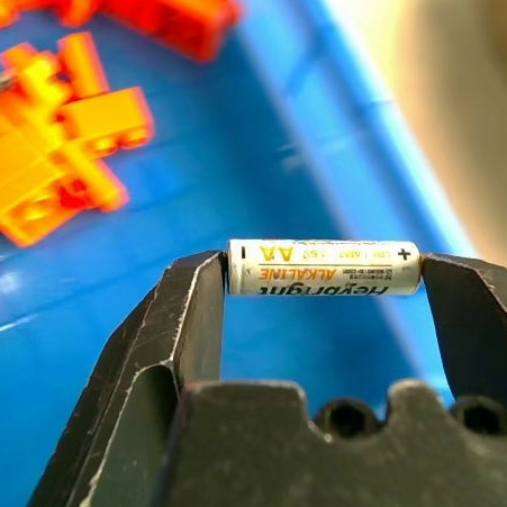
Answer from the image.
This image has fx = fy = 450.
1. How long is the battery seen at 324,269 in reality, in cm? Roughly is fine. Return JSON.
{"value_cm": 5}
2. Range to the battery seen at 324,269, in cm? Roughly is fine. Return JSON.
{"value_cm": 11}
